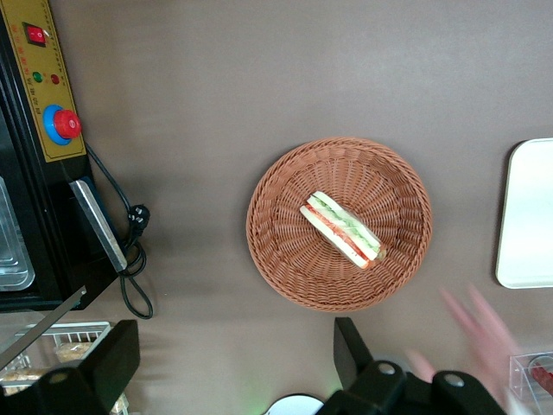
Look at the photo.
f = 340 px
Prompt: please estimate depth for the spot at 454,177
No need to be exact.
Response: approx. 56 centimeters

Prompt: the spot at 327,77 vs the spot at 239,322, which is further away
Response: the spot at 239,322

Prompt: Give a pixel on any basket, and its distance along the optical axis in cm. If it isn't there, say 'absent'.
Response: 281,259, 59 centimeters

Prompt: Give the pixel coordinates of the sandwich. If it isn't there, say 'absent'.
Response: 341,230

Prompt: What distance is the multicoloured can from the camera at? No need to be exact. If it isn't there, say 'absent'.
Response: absent

